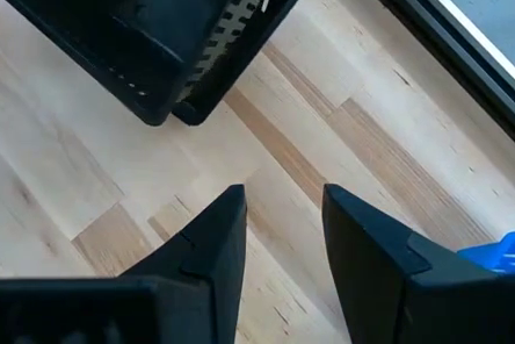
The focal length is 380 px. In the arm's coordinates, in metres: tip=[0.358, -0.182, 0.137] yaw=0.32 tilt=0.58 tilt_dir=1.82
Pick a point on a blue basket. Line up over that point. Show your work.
Blue basket: at (513, 256)
Where the gripper would land: (256, 211)
Gap right in the picture ≈ 0.141 m
Gap up in the picture ≈ -0.025 m
Picture right, in the arm's axes = (cos(yaw), sin(yaw)) = (cos(0.32), sin(0.32)) = (0.949, 0.315)
Picture up, in the arm's axes = (-sin(yaw), cos(yaw)) = (-0.315, 0.949)
Move = gap right · picture right + gap up · picture up = 0.141 · (0.949, 0.315) + (-0.025) · (-0.315, 0.949) = (0.142, 0.021) m
New position = tip + move = (0.358, -0.182) + (0.142, 0.021) = (0.500, -0.161) m
Distance to move = √(0.142² + 0.021²) = 0.144 m
Lined up to begin with (within 0.02 m)? 0.144 ≥ 0.02, so no
